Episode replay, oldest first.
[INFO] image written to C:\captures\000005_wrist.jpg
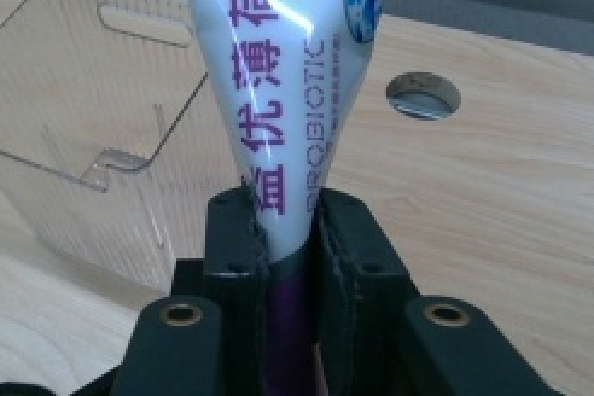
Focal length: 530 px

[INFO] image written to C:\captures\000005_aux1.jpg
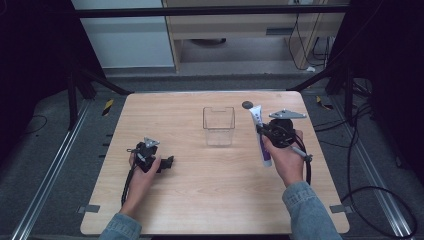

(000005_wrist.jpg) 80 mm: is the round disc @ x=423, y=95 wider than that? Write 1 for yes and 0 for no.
0
